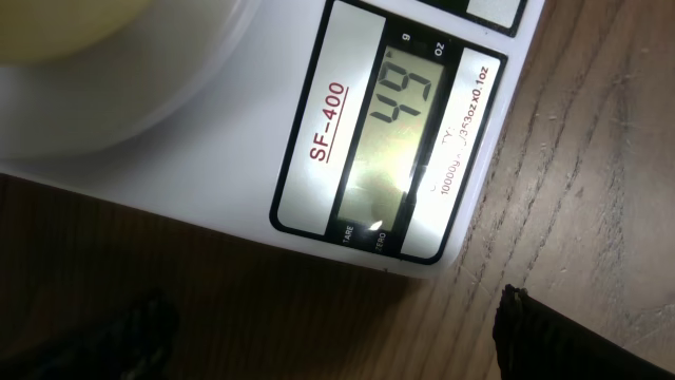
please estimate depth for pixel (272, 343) 5.1 inches
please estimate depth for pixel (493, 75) 4.0 inches
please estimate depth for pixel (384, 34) 3.8 inches
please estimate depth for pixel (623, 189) 4.9 inches
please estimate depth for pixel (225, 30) 3.3 inches
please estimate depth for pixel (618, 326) 5.2 inches
